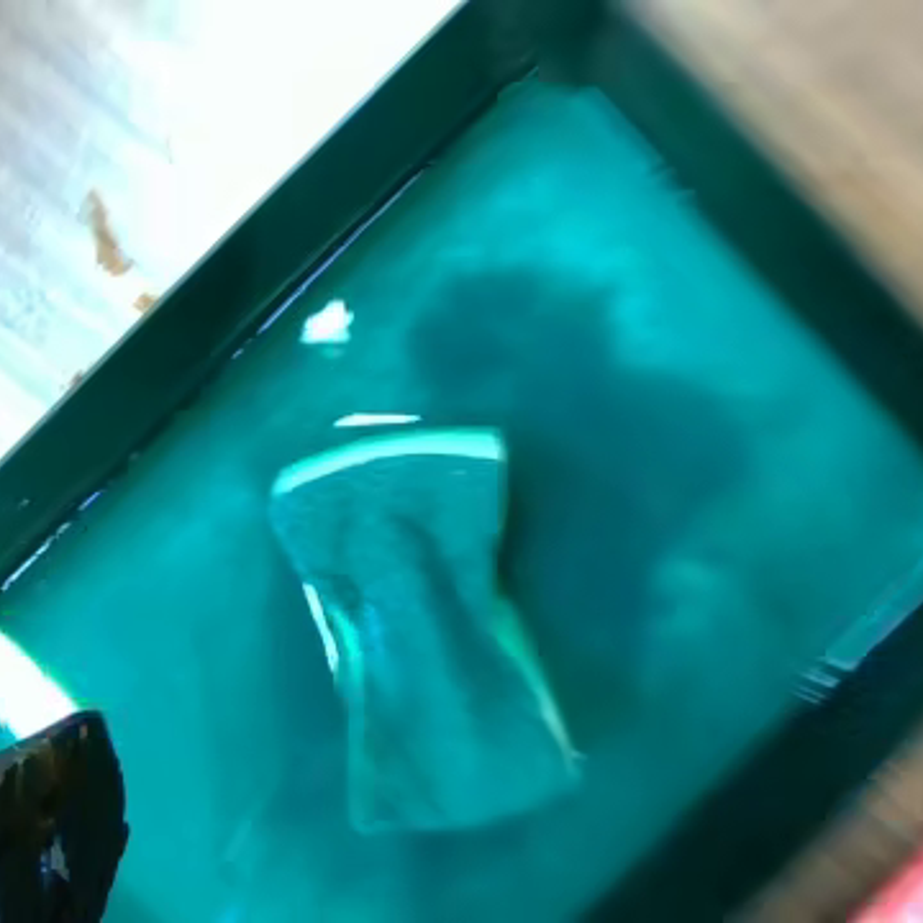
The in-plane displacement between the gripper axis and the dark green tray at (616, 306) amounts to 2.0 cm right and 1.3 cm up.
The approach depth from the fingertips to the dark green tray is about 14.5 cm.
